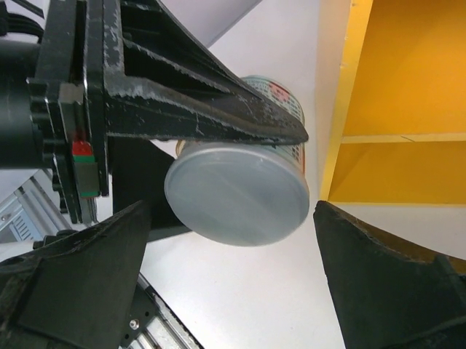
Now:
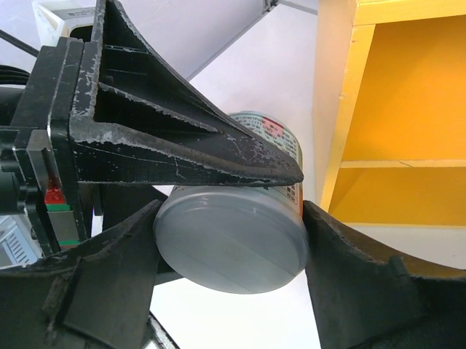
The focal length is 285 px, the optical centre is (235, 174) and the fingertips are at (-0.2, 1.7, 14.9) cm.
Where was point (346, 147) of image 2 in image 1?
[347, 121]
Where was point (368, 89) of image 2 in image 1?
[369, 60]
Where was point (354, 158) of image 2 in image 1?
[355, 133]
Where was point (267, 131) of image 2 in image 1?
[274, 96]
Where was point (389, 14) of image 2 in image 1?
out of view
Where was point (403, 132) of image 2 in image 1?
[405, 106]
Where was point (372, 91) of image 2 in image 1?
[373, 62]
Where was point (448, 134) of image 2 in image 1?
[451, 107]
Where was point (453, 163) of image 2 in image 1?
[456, 137]
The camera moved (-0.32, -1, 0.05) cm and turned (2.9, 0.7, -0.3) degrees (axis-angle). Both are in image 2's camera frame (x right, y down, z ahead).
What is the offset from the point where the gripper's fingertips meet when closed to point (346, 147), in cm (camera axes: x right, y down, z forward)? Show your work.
Match in image 1: (347, 121)
Lens distortion: small
With the camera's turn undone = (347, 121) rotated by (-2.9, -0.7, 0.3) degrees = (342, 137)
Parallax in y = 137 − 147 = -10 px
Pixels from centre = 137 − 174 = -37 px
Depth = (focal length × move down − pixels from centre × move ahead) / parallax = (285 × (-1) − (-37) × 0.05) / (-10) = (-285 − (-1.85)) / (-10) = -283.15 / (-10) = 28.3 cm
Right of the camera = (x − centre x) × depth / focal length = (346 − 235) × 28.3 / 285 = 11.0 cm
Down from the camera = (y − centre y) × depth / focal length = (147 − 174) × 28.3 / 285 = -2.7 cm
From the fingertips = (right, down, depth) − fingertips = (11.0, -2.7, 28.3) − (-0.2, 1.7, 14.9) = (11.2, -4.4, 13.4) cm
Is that point where the fingertips would close? no
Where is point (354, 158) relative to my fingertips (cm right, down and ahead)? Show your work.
Match in image 1: (355, 133)
Lens distortion: small
With the camera's turn undone = (355, 133) rotated by (-2.9, -0.7, 0.3) degrees = (350, 148)
Parallax in y = 148 − 158 = -10 px
Pixels from centre = 148 − 174 = -26 px
Depth = (focal length × move down − pixels from centre × move ahead) / parallax = (285 × (-1) − (-26) × 0.05) / (-10) = (-285 − (-1.3)) / (-10) = -283.7 / (-10) = 28.4 cm
Right of the camera = (x − centre x) × depth / focal length = (354 − 235) × 28.4 / 285 = 11.9 cm
Down from the camera = (y − centre y) × depth / focal length = (158 − 174) × 28.4 / 285 = -1.6 cm
From the fingertips = (right, down, depth) − fingertips = (11.9, -1.6, 28.4) − (-0.2, 1.7, 14.9) = (12.1, -3.3, 13.5) cm
Is that point where the fingertips would close? no
